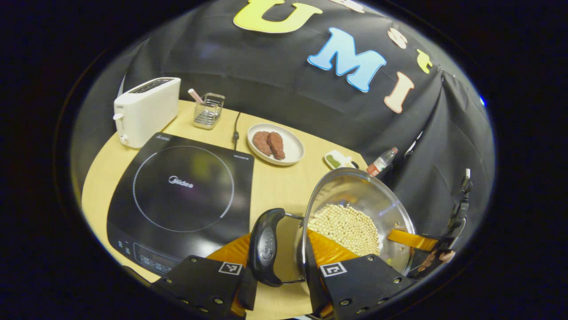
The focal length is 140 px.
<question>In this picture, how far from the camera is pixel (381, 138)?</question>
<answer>32 in</answer>
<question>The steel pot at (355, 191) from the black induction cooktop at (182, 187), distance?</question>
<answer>13 in</answer>
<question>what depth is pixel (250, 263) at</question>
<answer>3 in</answer>
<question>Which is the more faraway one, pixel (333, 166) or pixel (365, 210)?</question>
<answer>Pixel (333, 166)</answer>
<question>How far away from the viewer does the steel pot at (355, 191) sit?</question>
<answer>9 in</answer>
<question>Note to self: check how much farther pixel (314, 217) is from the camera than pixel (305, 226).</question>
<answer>3 in</answer>
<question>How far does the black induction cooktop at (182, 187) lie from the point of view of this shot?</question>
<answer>9 in</answer>
